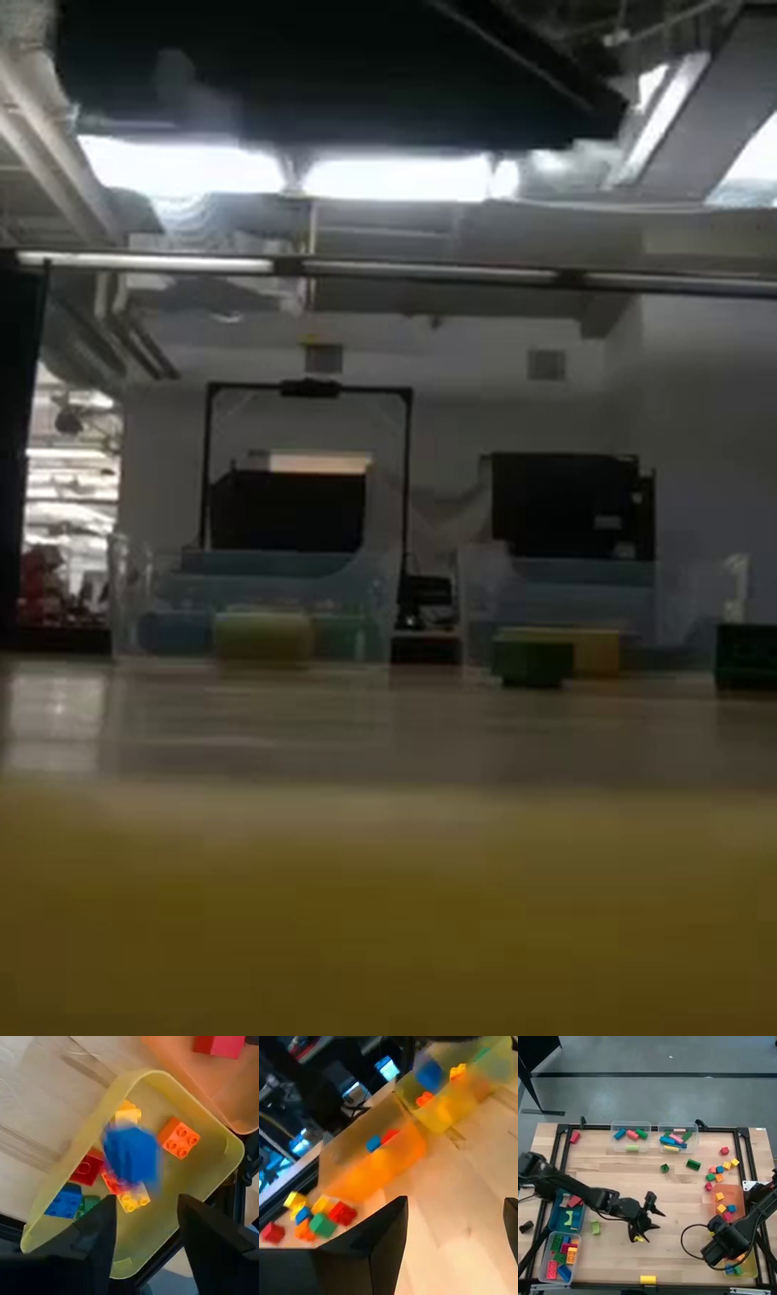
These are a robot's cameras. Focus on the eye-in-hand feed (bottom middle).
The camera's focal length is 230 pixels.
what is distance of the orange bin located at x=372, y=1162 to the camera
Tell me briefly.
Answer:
367 mm from the camera.
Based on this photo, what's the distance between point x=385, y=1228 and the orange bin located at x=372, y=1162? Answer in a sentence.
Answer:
It's about 295 mm.
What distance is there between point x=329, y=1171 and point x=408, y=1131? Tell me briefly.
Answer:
Roughly 175 mm in a straight line.
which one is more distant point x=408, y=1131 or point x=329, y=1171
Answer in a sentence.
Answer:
Point x=329, y=1171 is the more distant one.
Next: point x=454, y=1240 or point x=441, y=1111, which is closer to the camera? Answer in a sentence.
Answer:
That would be point x=454, y=1240.
